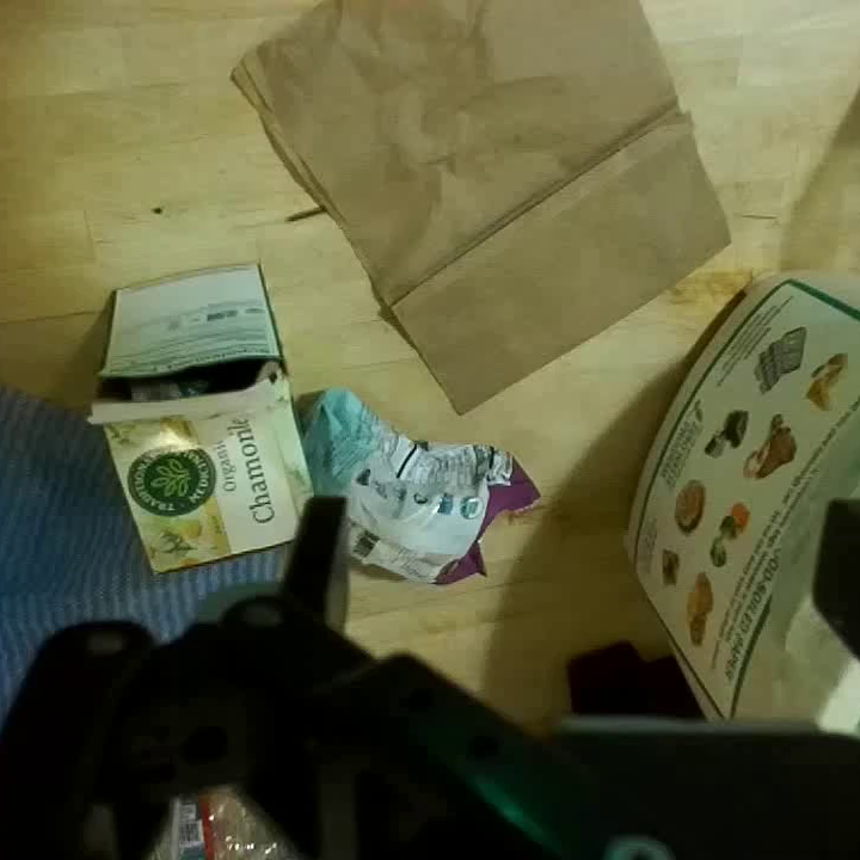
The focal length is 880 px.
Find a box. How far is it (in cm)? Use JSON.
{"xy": [194, 416], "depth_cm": 31.2}
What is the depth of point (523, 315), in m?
0.447
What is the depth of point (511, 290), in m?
0.438
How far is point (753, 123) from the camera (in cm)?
42.9
